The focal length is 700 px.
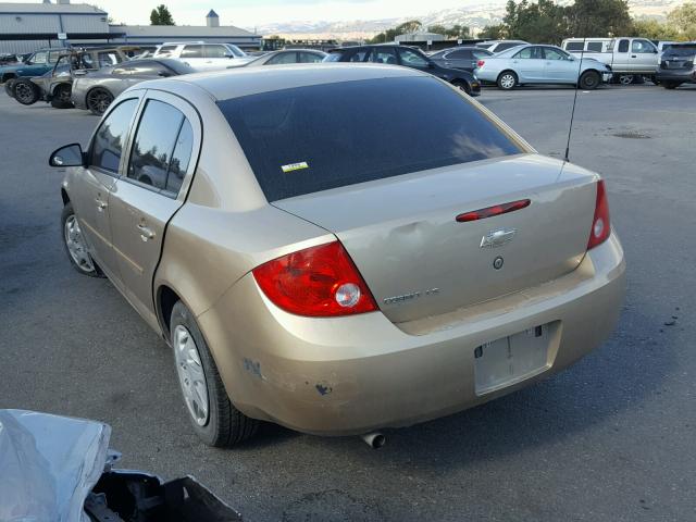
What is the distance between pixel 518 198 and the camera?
2877mm

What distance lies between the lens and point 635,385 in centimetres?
374

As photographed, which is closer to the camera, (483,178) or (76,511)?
(76,511)

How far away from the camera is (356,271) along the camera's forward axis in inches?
102

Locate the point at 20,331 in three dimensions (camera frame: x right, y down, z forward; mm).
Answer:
(-2236, 478, 4797)

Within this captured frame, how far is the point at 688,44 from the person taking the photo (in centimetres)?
2419

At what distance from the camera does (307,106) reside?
11.4 ft

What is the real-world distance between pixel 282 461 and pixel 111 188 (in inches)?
78.2

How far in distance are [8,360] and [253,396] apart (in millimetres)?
2307

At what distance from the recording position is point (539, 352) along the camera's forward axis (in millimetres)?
2967

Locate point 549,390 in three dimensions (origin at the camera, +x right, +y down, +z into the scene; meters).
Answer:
(1.07, 0.69, 3.71)

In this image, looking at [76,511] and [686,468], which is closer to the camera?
[76,511]

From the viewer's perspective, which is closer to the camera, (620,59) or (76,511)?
(76,511)

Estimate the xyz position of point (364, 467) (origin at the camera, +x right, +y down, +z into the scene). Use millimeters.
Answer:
(75, 920, 3139)

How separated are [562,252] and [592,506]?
3.43ft

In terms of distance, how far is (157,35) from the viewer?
78.9 meters

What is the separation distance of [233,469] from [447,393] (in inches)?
42.8

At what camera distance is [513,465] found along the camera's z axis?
3.10 m

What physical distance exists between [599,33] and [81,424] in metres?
60.6

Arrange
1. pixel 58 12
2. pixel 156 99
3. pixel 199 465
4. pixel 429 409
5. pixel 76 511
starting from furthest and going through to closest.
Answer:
1. pixel 58 12
2. pixel 156 99
3. pixel 199 465
4. pixel 429 409
5. pixel 76 511

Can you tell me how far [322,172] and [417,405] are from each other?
3.64ft

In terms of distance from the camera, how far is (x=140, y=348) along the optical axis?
14.6 feet

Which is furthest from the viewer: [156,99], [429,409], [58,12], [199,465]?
[58,12]
